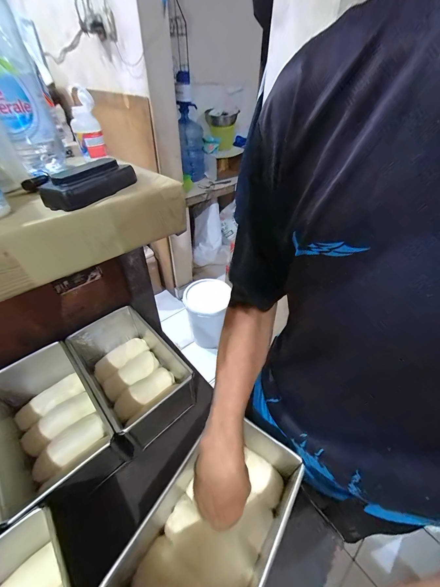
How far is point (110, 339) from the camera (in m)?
0.480
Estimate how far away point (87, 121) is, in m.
0.318
